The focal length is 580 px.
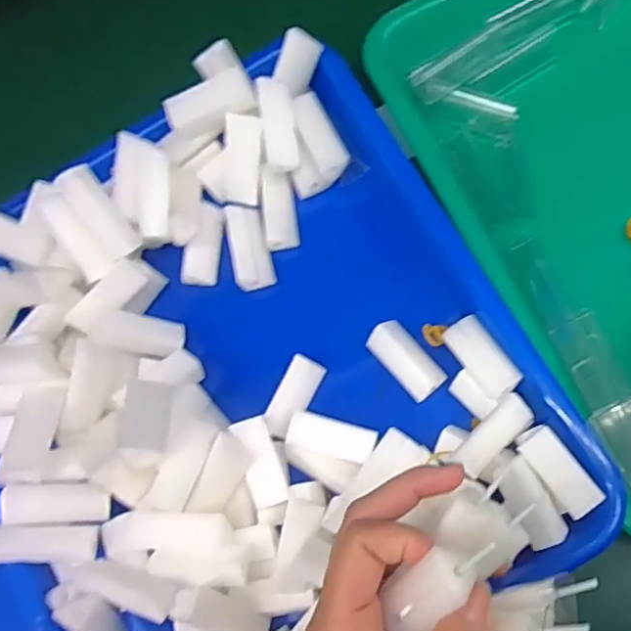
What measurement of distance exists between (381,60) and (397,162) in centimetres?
6.2

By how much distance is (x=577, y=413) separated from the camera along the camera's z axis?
27.0 cm

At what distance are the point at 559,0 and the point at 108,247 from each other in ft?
0.964

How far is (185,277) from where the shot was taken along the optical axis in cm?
36.1

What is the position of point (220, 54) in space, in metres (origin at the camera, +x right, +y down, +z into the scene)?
(-0.044, -0.134, 0.362)

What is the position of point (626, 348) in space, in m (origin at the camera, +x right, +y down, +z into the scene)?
(0.174, 0.018, 0.302)

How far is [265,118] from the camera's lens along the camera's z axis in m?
0.355

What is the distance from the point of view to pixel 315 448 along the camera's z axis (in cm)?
30.4

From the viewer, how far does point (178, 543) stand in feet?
0.964

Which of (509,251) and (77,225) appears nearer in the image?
(509,251)

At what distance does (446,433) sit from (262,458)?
0.095m

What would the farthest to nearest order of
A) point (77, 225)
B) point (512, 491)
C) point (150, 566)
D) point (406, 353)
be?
point (77, 225)
point (406, 353)
point (150, 566)
point (512, 491)

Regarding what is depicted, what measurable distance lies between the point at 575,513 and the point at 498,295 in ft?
0.389

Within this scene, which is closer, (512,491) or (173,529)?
(512,491)

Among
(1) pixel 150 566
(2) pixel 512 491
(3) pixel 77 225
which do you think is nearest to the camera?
(2) pixel 512 491

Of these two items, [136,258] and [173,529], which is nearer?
[173,529]

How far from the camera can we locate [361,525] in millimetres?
203

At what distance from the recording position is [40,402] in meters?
0.325

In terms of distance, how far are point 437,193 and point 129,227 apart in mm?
168

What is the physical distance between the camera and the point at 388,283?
35.5 centimetres

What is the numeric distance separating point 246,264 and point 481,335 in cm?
13.8

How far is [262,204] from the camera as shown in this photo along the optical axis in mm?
365

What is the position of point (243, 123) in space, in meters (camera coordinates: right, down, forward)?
(-0.033, -0.100, 0.359)
